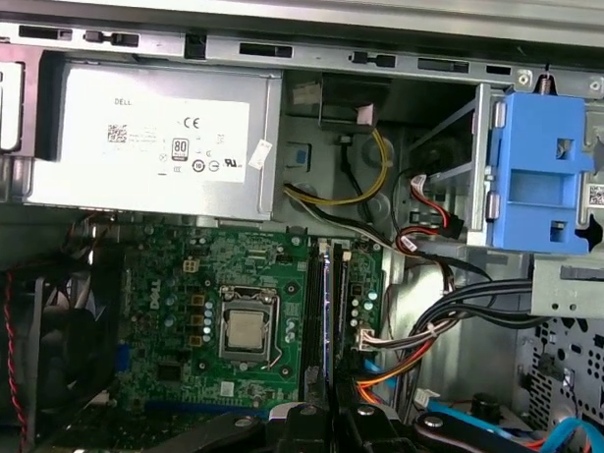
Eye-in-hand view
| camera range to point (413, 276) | 36.5 centimeters |
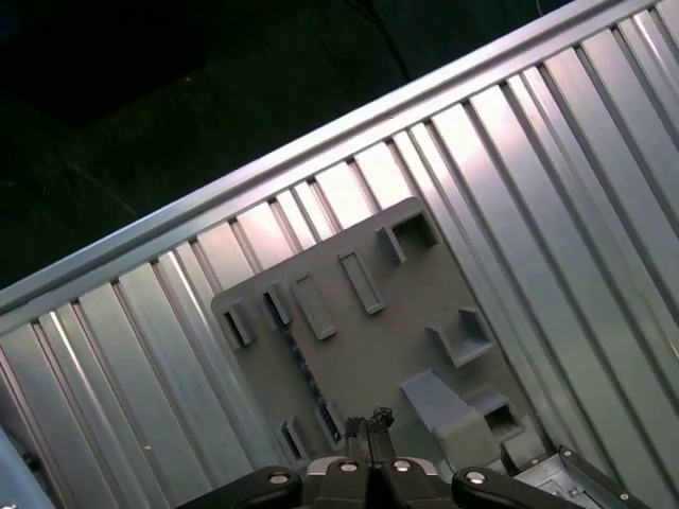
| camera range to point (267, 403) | 36.2 centimeters |
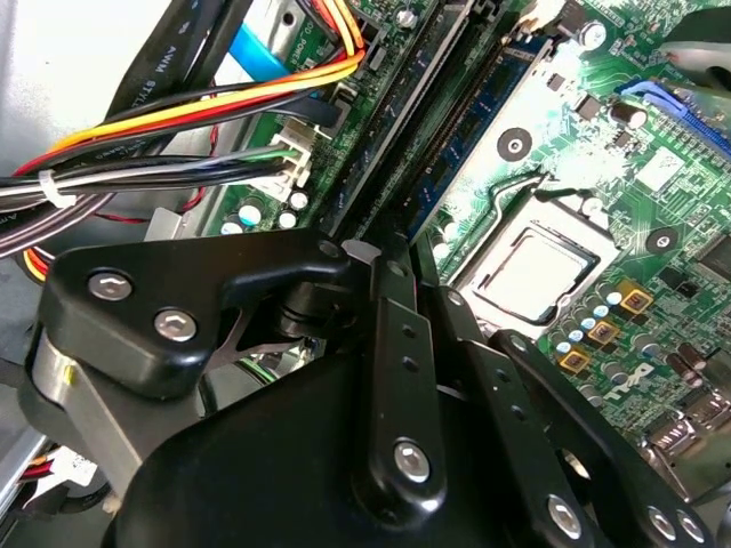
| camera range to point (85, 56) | 15.4 centimeters |
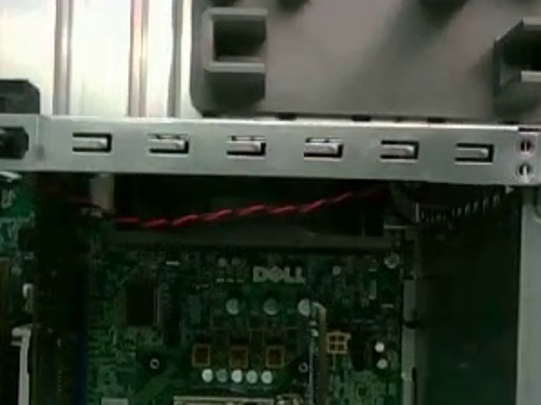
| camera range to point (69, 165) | 20.7 centimeters |
